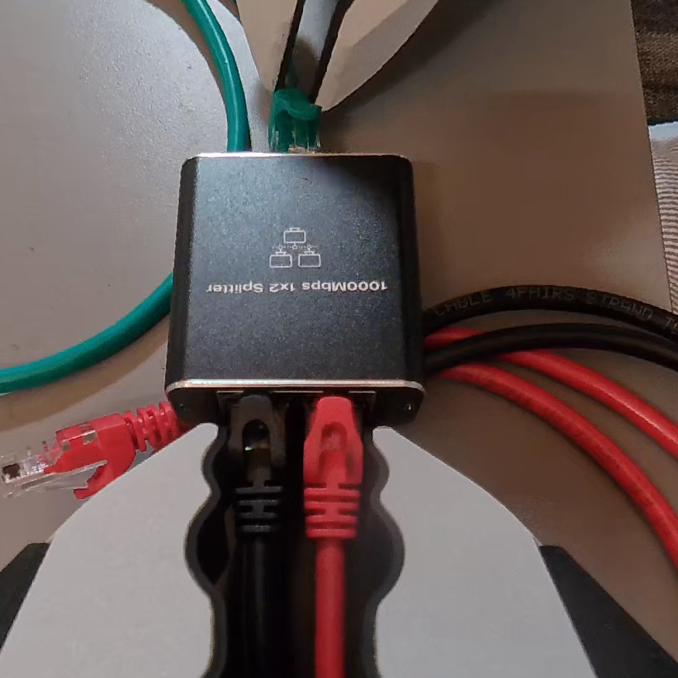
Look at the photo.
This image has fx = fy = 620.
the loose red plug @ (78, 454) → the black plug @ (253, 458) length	4 centimeters
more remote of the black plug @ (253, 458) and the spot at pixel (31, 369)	the spot at pixel (31, 369)
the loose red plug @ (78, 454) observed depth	13 centimeters
